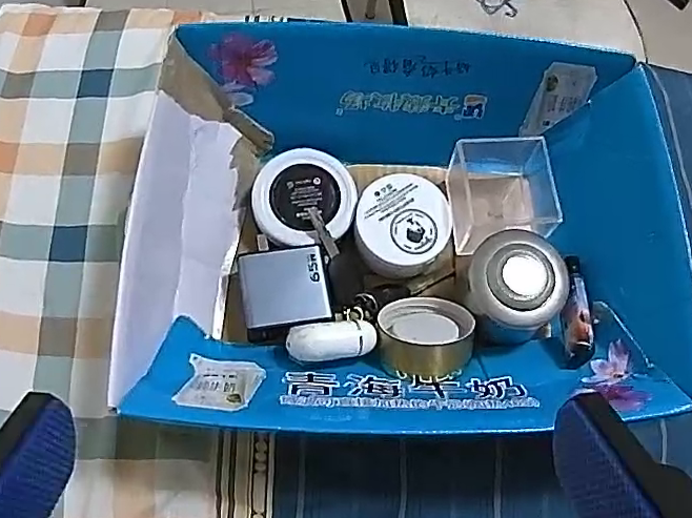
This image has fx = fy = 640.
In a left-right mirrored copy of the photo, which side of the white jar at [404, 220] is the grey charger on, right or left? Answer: Right
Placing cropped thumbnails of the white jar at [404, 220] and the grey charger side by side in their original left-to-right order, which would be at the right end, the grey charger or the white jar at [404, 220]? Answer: The white jar
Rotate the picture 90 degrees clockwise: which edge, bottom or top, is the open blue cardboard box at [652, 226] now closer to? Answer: Bottom
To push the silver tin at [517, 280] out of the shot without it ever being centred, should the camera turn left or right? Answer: Left
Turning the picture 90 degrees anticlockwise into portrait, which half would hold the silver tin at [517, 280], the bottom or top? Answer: Top
